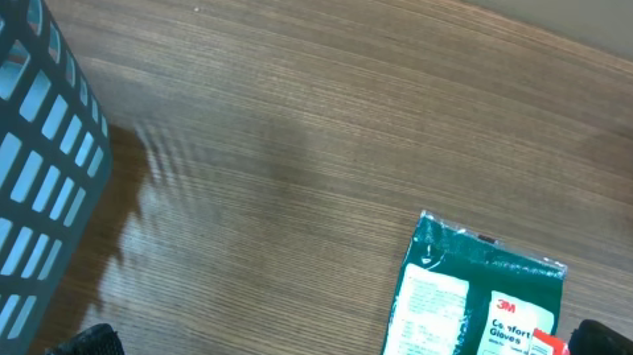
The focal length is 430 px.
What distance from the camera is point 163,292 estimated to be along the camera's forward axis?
1.078 feet

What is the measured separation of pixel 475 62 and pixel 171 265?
33.5 cm

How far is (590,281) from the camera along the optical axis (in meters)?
0.35

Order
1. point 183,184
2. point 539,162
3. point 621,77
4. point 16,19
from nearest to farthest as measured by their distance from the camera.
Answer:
point 16,19 < point 183,184 < point 539,162 < point 621,77

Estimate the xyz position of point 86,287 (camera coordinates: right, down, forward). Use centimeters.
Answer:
(-17.1, 8.2, 32.7)

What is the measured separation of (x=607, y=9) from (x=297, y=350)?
42.1cm

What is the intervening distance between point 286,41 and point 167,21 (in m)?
0.11

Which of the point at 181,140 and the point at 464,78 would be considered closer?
the point at 181,140

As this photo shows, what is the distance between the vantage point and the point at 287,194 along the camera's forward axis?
1.184 feet

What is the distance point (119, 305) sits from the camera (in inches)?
12.75

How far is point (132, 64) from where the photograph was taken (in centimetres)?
39.1

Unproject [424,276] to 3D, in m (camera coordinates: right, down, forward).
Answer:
(0.087, 0.080, 0.336)

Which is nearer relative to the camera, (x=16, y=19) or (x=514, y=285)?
(x=16, y=19)

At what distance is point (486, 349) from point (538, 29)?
0.33 meters

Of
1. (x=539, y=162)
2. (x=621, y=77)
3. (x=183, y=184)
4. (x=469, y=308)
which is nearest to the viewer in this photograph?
(x=469, y=308)

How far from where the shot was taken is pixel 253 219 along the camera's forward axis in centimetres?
35.2

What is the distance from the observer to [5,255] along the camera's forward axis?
0.23 metres

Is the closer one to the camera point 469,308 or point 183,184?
point 469,308

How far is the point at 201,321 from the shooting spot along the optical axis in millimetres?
323

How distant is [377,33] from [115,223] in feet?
0.95

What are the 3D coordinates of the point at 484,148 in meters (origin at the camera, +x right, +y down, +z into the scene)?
(0.156, -0.027, 0.388)

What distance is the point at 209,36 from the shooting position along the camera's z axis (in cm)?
40.6

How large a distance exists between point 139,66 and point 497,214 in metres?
0.34
